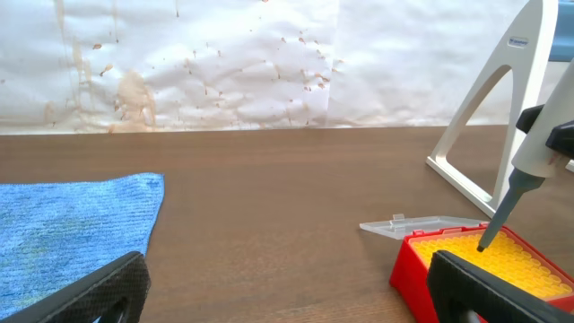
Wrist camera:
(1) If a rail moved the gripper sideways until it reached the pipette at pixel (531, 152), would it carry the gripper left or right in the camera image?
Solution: right
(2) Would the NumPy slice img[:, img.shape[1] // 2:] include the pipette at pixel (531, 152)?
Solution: yes
